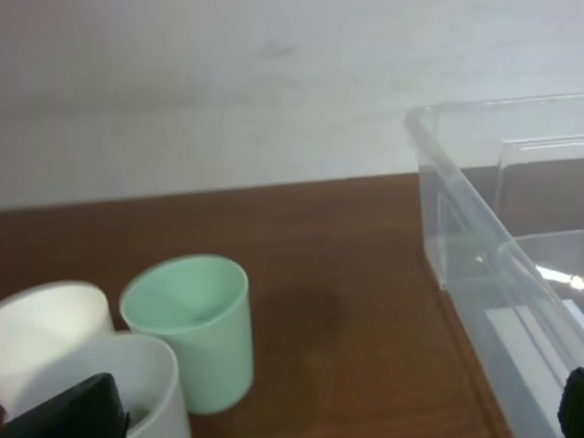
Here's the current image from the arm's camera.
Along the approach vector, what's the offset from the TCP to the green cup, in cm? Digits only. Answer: 19.9
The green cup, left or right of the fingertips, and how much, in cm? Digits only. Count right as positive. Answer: -11.6
